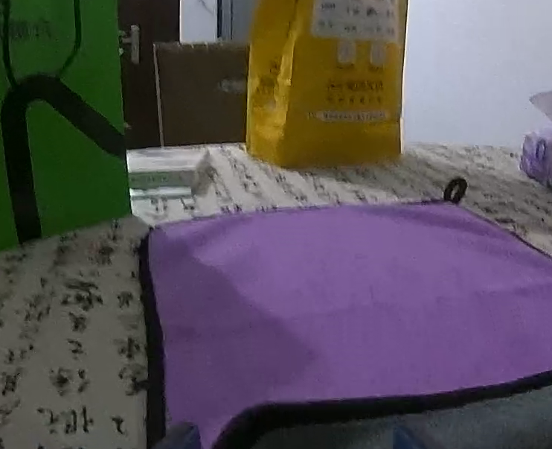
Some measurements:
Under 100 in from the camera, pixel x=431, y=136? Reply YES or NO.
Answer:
YES
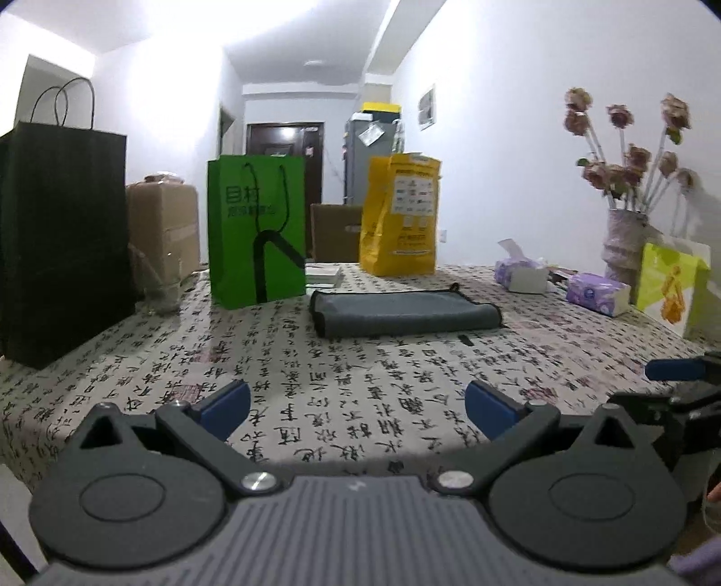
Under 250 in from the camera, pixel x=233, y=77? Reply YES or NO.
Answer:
YES
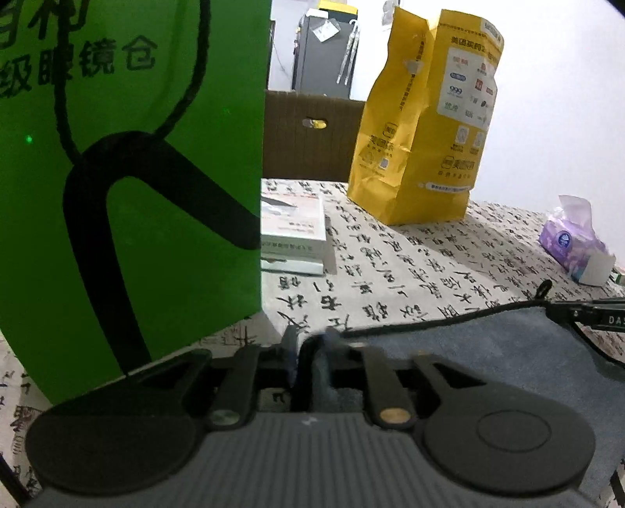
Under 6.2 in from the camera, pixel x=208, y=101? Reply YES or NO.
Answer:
YES
